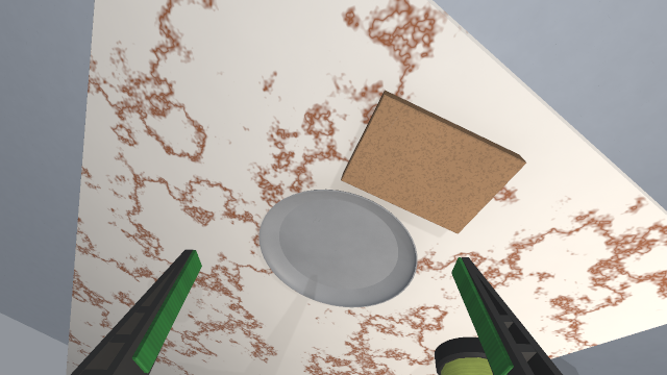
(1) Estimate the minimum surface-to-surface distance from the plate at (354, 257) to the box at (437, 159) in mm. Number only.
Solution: 6
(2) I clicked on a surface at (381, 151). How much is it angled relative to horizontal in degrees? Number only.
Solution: 0
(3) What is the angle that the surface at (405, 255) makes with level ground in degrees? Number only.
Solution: 29
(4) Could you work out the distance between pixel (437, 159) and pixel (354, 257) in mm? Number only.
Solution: 136
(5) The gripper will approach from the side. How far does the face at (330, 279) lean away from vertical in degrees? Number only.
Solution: 90
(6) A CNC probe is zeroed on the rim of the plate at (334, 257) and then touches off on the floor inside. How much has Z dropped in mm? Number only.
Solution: 11
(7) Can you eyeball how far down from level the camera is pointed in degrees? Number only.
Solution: 56
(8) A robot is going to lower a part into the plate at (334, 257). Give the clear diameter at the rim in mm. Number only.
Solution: 156
